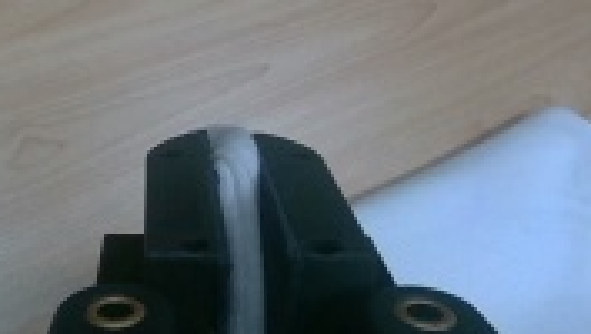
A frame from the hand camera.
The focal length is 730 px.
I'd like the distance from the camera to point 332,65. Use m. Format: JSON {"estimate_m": 0.310}
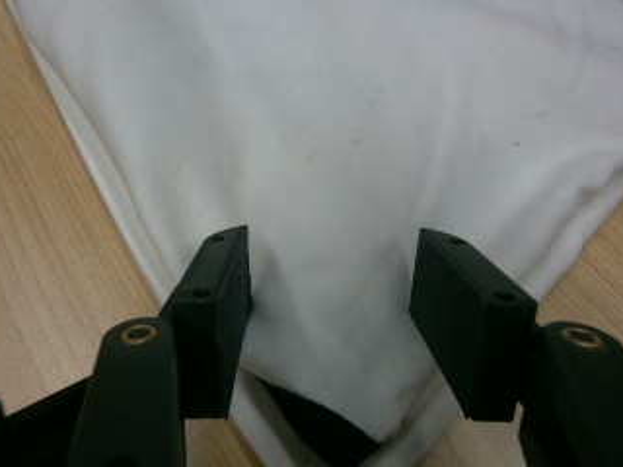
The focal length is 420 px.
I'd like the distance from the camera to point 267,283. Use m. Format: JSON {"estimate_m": 0.100}
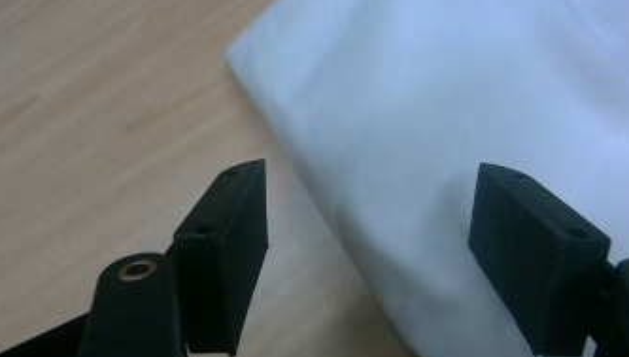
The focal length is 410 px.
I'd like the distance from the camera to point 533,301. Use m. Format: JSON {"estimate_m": 0.074}
